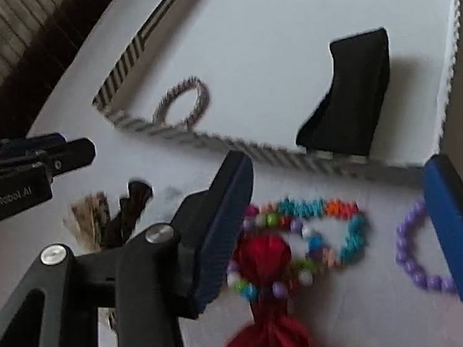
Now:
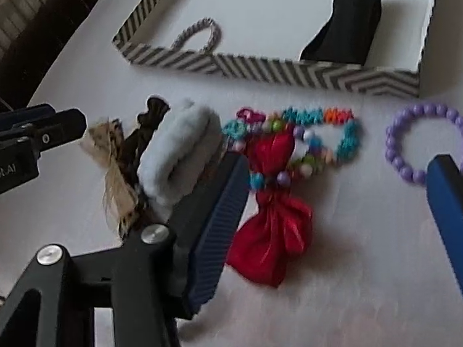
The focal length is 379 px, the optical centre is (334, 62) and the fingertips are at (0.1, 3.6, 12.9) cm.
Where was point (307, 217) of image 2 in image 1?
[306, 338]
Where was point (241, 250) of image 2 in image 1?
out of view
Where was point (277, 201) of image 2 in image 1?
[274, 314]
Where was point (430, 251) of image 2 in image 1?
out of view
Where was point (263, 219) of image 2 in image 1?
[260, 328]
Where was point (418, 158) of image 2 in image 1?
[432, 259]
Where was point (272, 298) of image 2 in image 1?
out of view
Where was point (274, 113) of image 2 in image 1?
[268, 205]
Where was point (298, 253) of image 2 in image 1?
out of view
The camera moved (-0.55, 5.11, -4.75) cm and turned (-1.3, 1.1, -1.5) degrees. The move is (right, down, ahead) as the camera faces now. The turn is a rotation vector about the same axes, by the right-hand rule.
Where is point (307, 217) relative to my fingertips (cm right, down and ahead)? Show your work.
Match in image 1: (306, 338)
Lens distortion: too large to triangulate
Depth by eye: about 20.9 cm
Right of the camera: about -1.6 cm
Down from the camera: about 9.1 cm
From the fingertips = (right, down, depth) - fingertips = (-1.6, 9.1, 20.9) - (0.1, 3.6, 12.9) = (-1.7, 5.5, 8.0) cm
Between the fingers? no
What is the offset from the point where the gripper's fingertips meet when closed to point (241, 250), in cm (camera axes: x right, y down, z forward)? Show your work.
Match in image 1: out of view, so can't triangulate
Depth by eye: about 22.3 cm
Right of the camera: about -6.1 cm
Down from the camera: about 12.4 cm
From the fingertips = (right, down, depth) - fingertips = (-6.1, 12.4, 22.3) - (0.1, 3.6, 12.9) = (-6.2, 8.8, 9.4) cm
Between the fingers? no
